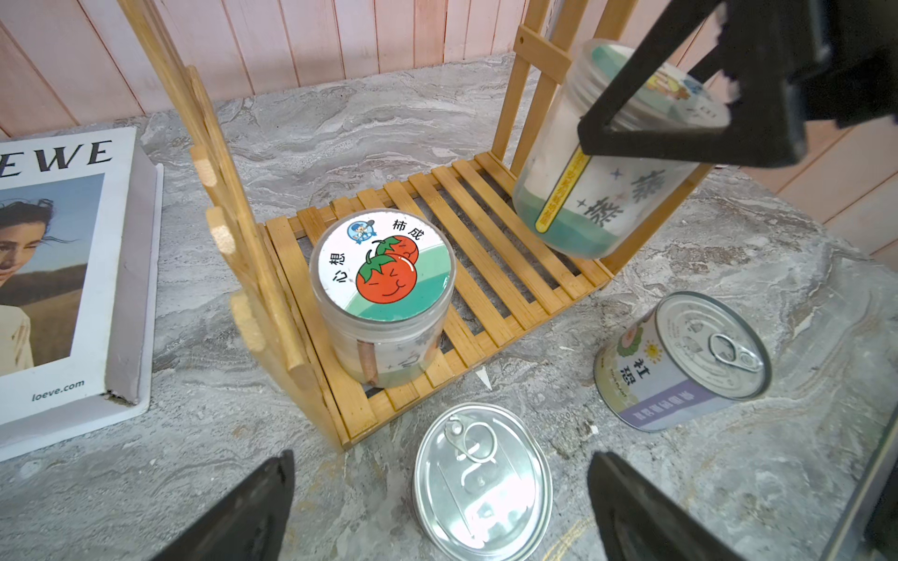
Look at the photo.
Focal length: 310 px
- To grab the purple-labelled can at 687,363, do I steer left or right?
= right
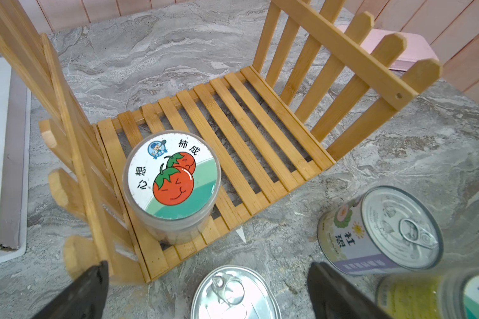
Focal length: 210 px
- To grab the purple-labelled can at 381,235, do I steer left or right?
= right
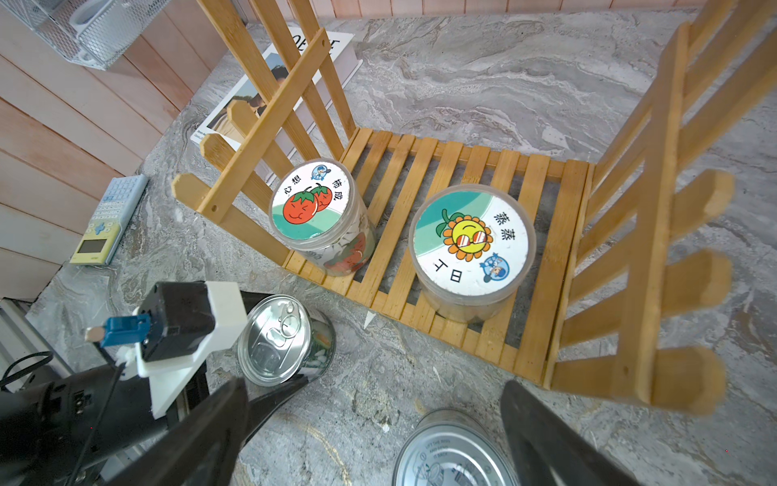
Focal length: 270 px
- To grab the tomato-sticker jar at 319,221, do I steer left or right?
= left
